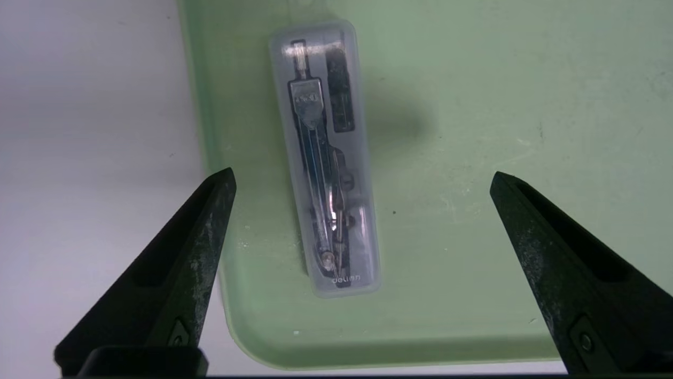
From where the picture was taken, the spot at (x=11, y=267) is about 7 inches away.
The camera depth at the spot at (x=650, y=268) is 7 inches.
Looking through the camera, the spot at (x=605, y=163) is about 7 inches away.
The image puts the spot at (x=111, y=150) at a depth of 6 inches.
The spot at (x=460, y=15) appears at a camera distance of 6 inches.
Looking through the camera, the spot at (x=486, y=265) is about 7 inches away.
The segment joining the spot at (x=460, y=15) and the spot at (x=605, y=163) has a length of 4 inches.
